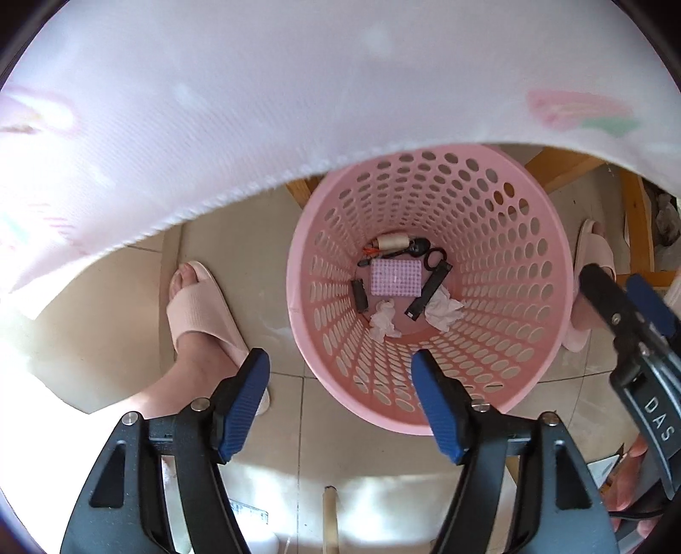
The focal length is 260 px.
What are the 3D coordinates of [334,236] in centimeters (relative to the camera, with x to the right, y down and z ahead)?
(-0.4, -4.5, 24.2)

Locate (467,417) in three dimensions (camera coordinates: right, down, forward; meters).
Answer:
(0.041, 0.042, 0.068)

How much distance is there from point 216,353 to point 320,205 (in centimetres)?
28.8

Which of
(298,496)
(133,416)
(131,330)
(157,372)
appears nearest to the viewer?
(133,416)

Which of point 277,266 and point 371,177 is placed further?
point 277,266

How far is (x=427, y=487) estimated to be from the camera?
379mm

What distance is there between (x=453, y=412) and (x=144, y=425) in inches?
4.09

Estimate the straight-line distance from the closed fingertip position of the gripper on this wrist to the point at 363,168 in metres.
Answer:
0.14

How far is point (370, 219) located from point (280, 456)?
0.43m

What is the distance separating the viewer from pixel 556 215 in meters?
0.17

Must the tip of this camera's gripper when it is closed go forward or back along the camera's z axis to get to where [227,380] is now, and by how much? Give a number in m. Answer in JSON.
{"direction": "back", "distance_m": 0.041}

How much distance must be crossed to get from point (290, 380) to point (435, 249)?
0.31 m

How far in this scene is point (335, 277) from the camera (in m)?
0.29

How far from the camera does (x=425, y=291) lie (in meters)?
0.38

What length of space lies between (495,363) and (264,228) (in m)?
0.38

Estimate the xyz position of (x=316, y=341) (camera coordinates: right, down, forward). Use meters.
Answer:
(-0.016, 0.041, 0.186)

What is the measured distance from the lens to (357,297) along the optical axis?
0.39 meters

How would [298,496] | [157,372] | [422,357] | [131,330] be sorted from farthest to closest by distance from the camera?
[298,496] → [157,372] → [131,330] → [422,357]

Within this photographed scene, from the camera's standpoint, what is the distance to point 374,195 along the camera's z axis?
0.25 metres

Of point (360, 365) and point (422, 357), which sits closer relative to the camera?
point (422, 357)

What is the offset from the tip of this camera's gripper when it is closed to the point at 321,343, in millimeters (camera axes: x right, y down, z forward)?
(-13, 9, 62)

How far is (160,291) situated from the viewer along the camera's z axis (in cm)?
36.3

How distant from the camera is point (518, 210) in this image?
205 millimetres

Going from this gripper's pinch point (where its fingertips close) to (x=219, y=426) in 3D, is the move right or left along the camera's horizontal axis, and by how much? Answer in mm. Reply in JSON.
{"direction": "left", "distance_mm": 37}

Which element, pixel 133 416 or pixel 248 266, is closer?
pixel 133 416

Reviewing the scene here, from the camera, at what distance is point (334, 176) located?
0.18 meters

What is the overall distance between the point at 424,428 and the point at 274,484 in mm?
420
